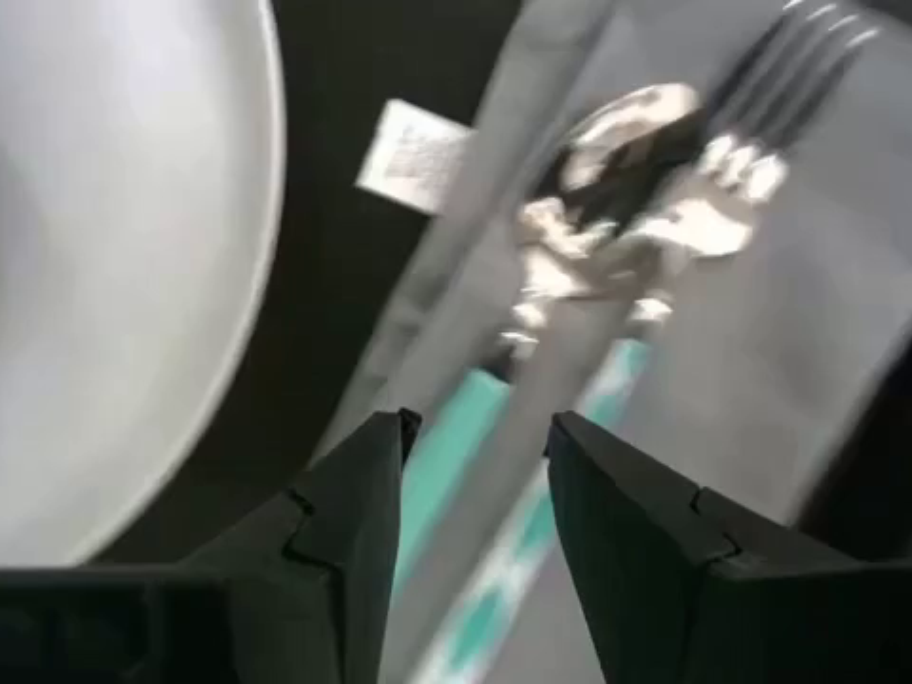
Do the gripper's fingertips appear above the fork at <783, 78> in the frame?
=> no
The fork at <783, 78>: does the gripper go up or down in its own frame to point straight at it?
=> up
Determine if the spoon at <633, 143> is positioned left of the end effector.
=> no
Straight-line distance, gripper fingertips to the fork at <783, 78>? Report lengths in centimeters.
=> 14.5 cm
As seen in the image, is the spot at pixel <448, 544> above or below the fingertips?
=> below
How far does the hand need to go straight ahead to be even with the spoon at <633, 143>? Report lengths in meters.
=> 0.082 m
